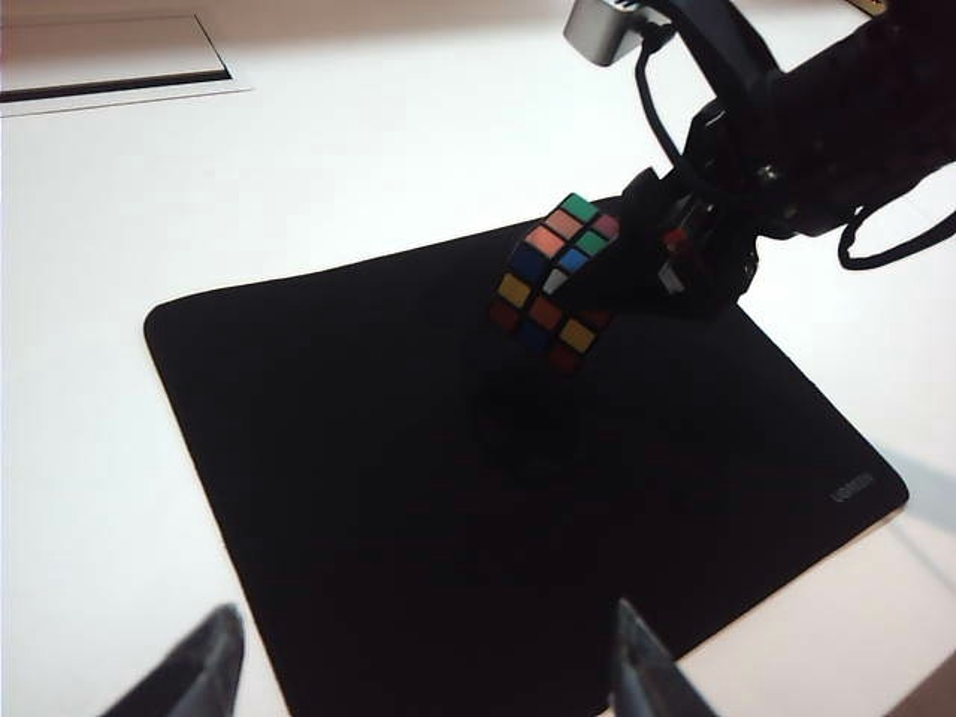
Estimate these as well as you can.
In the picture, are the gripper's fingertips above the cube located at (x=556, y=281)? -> no
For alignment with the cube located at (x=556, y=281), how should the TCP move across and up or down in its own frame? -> right 3.9 centimeters, then down 4.9 centimeters
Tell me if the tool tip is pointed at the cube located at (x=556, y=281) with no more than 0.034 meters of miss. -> no
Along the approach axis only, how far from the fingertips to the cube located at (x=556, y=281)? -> 24.9 centimeters
